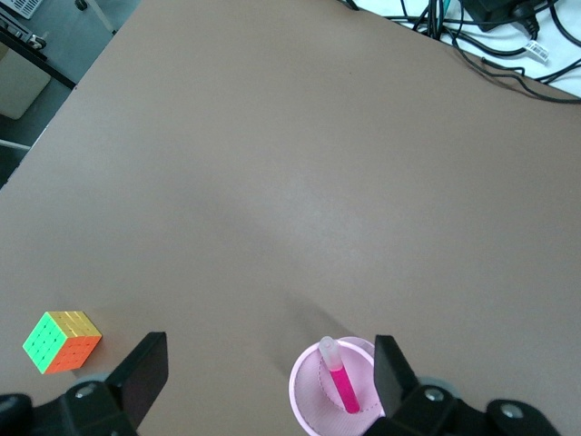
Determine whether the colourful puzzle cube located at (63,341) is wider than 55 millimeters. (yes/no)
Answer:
yes
